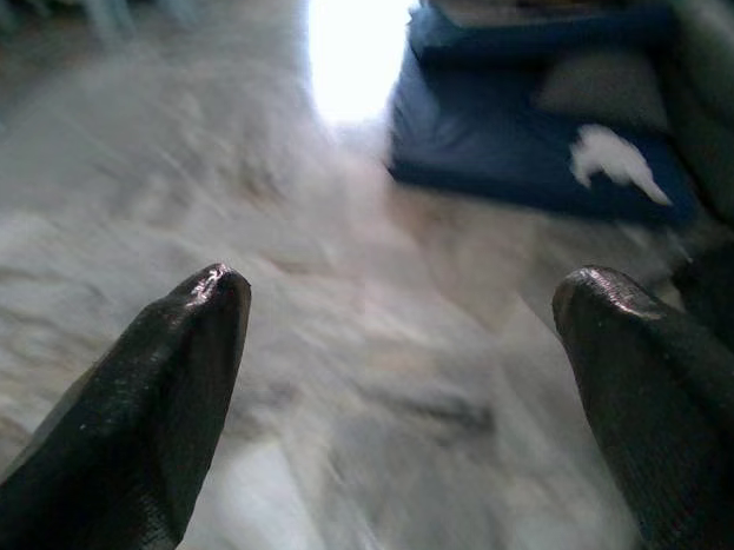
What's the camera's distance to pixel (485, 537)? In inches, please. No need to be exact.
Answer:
32 inches.
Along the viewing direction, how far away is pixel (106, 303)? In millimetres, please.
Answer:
988 millimetres.
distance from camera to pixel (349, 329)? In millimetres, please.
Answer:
1000 millimetres.
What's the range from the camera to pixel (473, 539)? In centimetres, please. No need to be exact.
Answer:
79 centimetres.
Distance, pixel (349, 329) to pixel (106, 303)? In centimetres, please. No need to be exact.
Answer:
51 centimetres.
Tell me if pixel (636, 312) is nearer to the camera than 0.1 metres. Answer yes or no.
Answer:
Yes.
